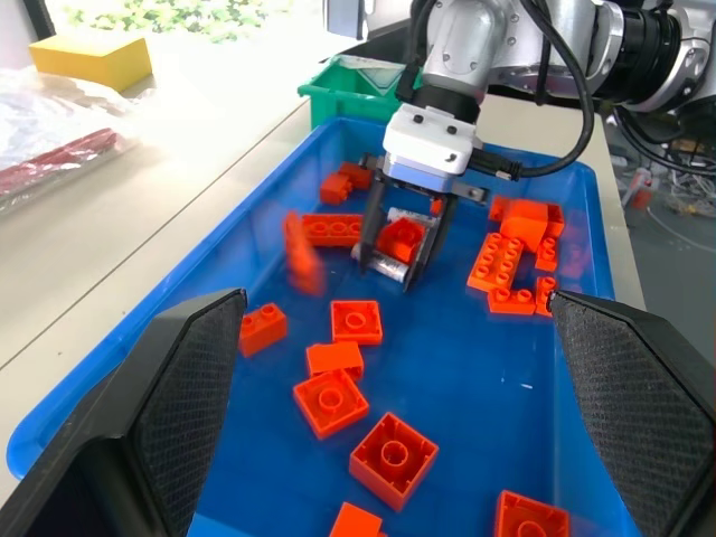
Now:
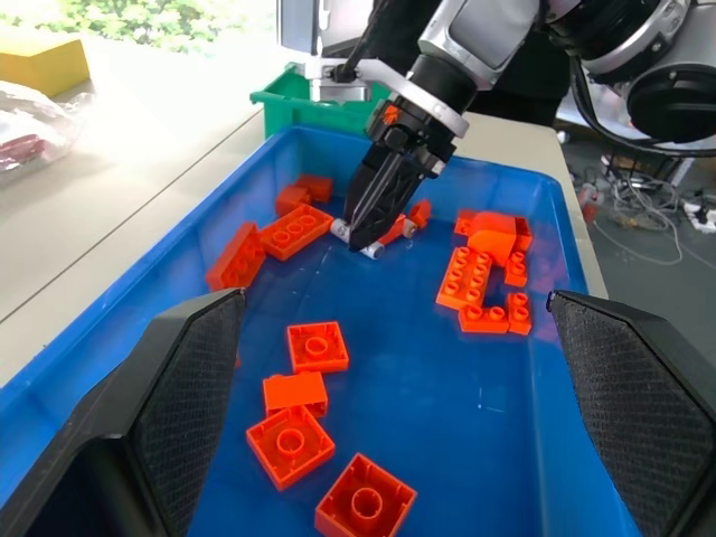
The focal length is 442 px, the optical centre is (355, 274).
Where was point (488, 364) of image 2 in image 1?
[513, 341]
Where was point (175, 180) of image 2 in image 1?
[229, 168]
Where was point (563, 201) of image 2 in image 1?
[595, 190]
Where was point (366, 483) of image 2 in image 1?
[394, 437]
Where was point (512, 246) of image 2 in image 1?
[544, 232]
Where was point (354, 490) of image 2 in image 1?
[383, 442]
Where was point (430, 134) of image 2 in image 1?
moved
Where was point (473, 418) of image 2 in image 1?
[496, 389]
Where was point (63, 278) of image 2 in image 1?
[136, 255]
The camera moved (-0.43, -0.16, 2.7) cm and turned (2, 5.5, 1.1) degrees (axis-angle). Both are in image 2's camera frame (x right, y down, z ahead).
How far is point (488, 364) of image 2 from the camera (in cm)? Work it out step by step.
Match in image 1: (513, 341)
Lens distortion: small
Without the rotation = (513, 341) rotated by (-2, -5.5, -1.1) degrees = (469, 352)
Disparity in x = 469 - 488 = -19 px
Pixels from centre = 469 - 355 = 114 px
Depth = (focal length * move right - pixels from centre * move ahead) / disparity = (442 * (-0.43) - 114 * 2.7) / (-19) = (-190.06 - 307.8) / (-19) = -497.86 / (-19) = 26.2 cm
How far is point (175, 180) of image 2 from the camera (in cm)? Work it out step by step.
Match in image 1: (229, 168)
Lens distortion: small
Without the rotation = (229, 168) rotated by (-2, -5.5, -1.1) degrees = (181, 184)
Disparity in x = 181 - 175 = 6 px, too small to triangulate
Depth by eye: about 40.0 cm
